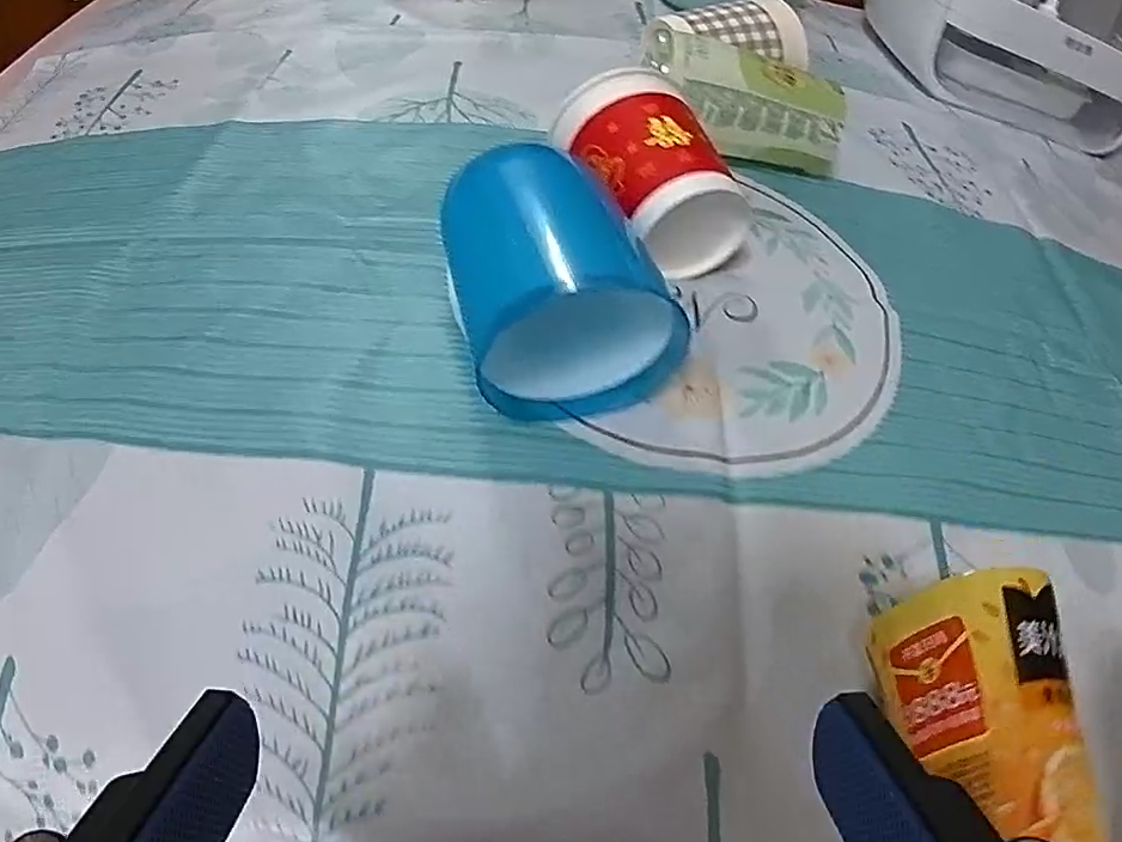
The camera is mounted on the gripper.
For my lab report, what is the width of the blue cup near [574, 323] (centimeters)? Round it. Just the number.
7
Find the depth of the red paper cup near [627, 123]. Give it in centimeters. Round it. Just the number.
27
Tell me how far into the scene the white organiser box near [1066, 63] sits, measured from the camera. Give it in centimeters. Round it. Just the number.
38
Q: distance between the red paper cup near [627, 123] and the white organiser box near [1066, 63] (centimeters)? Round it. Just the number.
44
